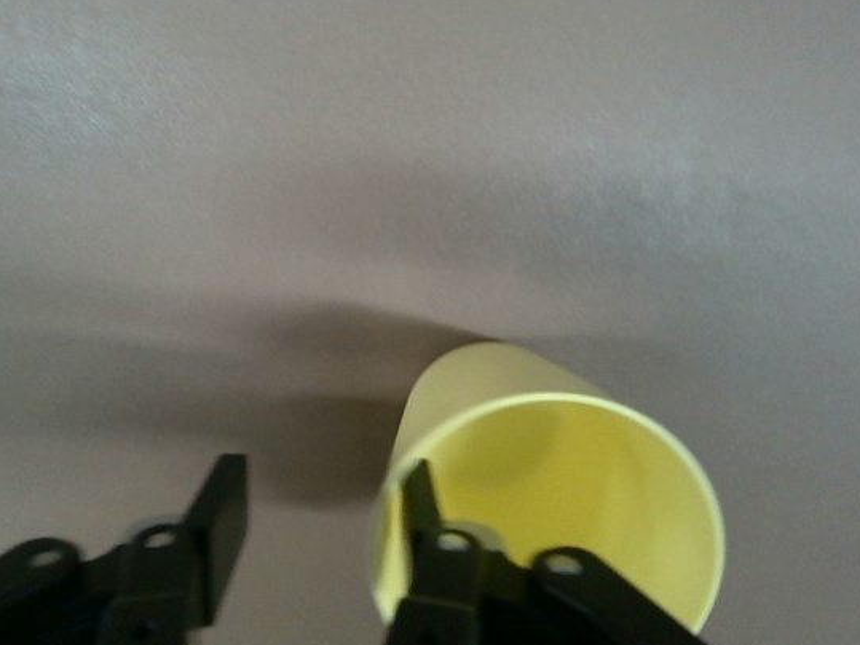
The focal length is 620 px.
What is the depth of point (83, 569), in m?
0.114
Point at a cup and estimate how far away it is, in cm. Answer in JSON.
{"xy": [554, 481], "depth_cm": 19.6}
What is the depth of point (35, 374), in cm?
19.9
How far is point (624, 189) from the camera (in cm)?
20.1
